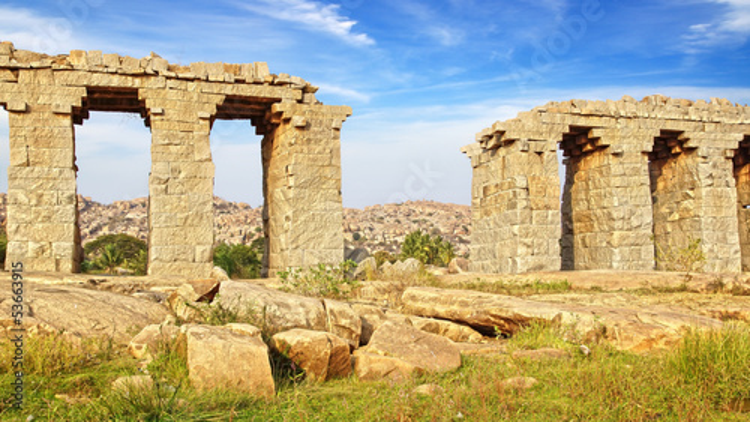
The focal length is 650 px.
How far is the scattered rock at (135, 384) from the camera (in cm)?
462.1
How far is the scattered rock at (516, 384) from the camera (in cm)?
551.6
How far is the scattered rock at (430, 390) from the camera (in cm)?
523.0
